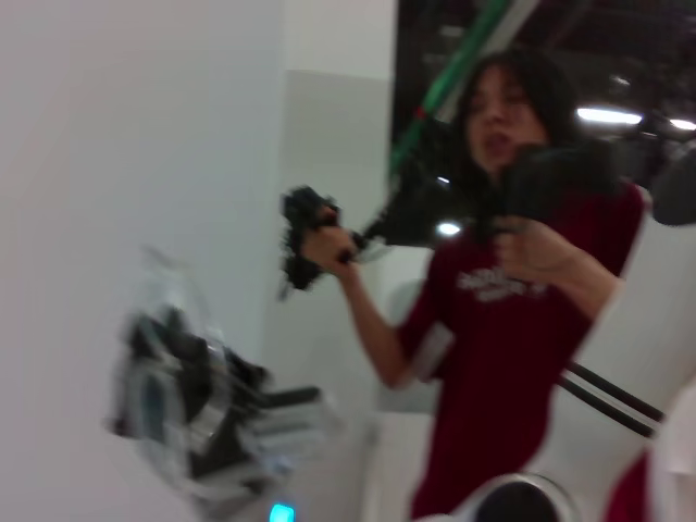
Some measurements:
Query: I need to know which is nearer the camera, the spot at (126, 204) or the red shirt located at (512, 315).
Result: The spot at (126, 204)
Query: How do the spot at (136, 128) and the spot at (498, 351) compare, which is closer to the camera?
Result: The spot at (136, 128)
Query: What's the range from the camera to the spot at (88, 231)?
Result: Roughly 769 mm
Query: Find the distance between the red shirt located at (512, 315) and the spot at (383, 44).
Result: Roughly 1305 mm
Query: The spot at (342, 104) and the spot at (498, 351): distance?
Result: Roughly 1169 mm
